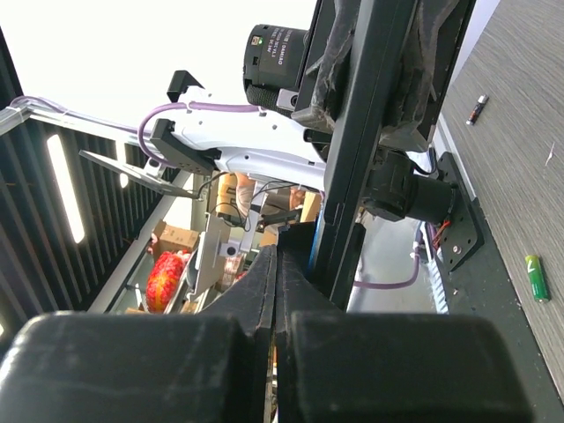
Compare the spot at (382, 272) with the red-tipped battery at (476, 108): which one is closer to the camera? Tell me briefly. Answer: The nearer one is the red-tipped battery at (476, 108).
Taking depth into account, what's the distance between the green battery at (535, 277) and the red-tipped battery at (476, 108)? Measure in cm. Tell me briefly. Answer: Roughly 27.6 centimetres.
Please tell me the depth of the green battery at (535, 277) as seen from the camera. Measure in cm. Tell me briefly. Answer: 30.1 centimetres.
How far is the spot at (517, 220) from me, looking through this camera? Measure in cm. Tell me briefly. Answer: The depth is 35.4 centimetres.
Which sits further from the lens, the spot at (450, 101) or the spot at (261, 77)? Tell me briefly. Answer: The spot at (450, 101).
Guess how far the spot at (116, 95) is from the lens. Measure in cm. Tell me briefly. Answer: Estimated at 78.1 centimetres.
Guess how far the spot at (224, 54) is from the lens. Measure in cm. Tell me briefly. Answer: Approximately 68.3 centimetres.
